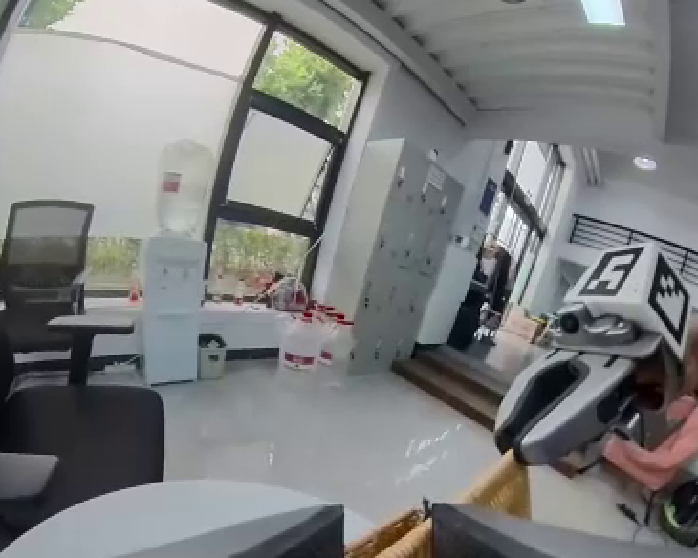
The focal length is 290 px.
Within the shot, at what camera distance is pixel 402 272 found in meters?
2.419

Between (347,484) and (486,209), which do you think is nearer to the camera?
(347,484)

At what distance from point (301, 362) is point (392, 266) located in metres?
1.052

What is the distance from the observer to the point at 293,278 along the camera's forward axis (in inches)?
97.64

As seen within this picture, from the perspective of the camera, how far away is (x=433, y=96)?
2716 millimetres

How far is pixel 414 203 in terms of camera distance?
230.8cm

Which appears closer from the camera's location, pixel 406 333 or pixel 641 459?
pixel 641 459

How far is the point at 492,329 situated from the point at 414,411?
9.920 ft

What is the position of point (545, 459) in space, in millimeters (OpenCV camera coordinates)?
(128, 111, 134)

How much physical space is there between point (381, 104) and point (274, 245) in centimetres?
151.3

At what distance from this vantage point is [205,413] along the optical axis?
1.403 m

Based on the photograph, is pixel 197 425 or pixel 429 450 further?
pixel 429 450

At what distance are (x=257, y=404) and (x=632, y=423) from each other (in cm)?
179.7

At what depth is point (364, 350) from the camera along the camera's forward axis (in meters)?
2.367

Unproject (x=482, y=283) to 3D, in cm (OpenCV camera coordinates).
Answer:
(188.2, 0.7, 385.8)

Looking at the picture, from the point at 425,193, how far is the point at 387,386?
64.41 inches

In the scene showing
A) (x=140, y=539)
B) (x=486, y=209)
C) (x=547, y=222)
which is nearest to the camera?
(x=140, y=539)

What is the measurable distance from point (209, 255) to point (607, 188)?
8.233 metres

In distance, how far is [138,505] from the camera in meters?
0.214

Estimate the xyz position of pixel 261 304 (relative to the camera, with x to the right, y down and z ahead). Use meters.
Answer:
(-0.733, 0.197, 2.383)

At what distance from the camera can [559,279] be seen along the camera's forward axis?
242.84 inches

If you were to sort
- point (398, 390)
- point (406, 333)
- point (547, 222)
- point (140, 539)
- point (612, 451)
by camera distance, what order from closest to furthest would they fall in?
point (140, 539) → point (612, 451) → point (398, 390) → point (406, 333) → point (547, 222)

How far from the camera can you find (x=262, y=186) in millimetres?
2353
